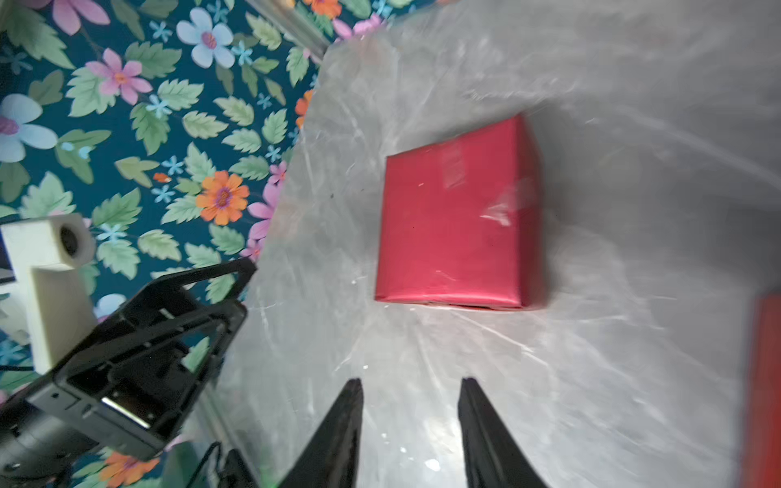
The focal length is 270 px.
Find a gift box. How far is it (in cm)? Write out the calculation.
Location: (462, 219)
Endpoints: (460, 136), (460, 306)
Apparent size = 306 - 136 = 170 px
True size: about 13.0 cm
Depth = focal length * true size / apparent size = 270 * 13.0 / 170 = 20.6 cm
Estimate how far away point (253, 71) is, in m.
0.570
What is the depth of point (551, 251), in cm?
24.2
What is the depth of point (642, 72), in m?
0.231
